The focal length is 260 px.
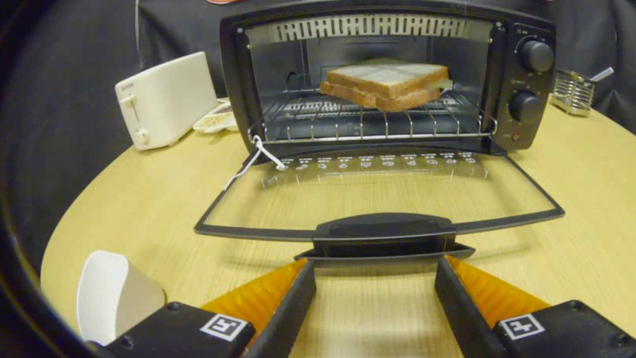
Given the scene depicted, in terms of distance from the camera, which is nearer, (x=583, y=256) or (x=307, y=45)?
(x=583, y=256)

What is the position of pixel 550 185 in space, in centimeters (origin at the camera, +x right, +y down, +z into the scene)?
(24.7, 1.0, 19.4)

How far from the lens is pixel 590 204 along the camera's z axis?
152 mm

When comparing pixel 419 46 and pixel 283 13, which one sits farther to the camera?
pixel 419 46

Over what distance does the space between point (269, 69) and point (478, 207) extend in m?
0.278

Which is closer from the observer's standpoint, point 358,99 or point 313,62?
point 358,99

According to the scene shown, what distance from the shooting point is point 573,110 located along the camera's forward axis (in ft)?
1.040

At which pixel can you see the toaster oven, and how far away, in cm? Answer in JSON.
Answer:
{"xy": [386, 76], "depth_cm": 22.6}

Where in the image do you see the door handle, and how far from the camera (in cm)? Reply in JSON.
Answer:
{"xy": [382, 230], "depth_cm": 13.7}

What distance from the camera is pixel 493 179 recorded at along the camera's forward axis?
0.222 metres

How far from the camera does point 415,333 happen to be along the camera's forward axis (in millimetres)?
110

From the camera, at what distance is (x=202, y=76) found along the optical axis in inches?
18.32

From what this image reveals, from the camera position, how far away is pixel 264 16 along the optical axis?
0.185 m

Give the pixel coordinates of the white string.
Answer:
(277,162)

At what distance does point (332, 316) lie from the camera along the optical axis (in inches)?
5.17

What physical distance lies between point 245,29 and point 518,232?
0.318m

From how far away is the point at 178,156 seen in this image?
386 millimetres

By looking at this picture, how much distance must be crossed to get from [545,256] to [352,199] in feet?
0.578

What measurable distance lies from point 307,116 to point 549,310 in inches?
13.65

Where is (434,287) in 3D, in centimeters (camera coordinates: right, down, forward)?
(6.8, 8.0, 13.5)

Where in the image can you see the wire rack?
(370,119)
